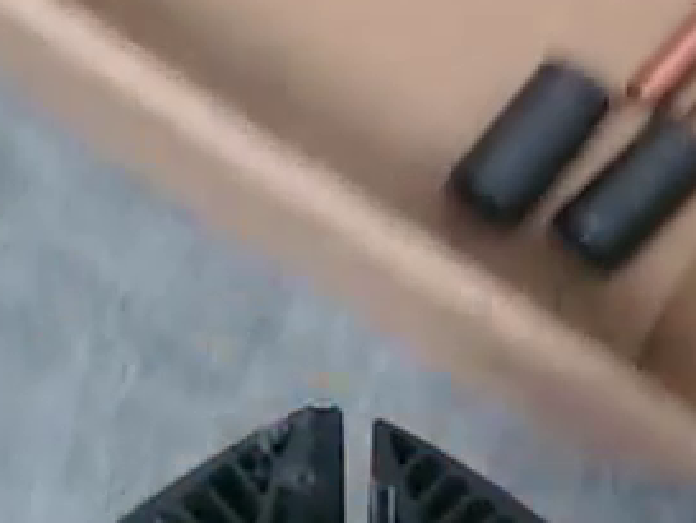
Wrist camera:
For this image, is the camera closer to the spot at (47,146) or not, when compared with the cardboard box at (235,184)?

no

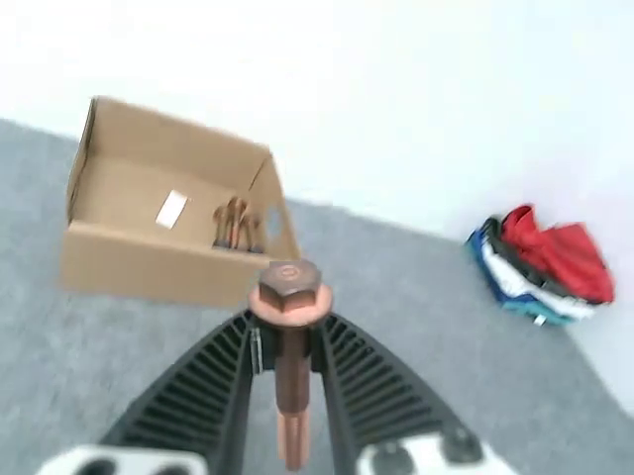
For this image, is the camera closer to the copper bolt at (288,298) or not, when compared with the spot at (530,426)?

yes

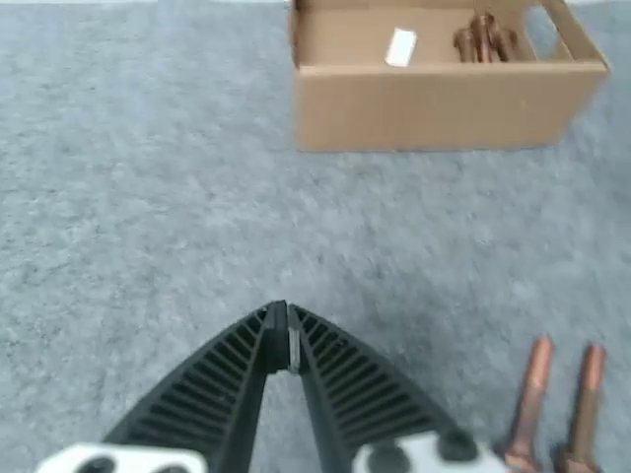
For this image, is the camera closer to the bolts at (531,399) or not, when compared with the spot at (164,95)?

yes

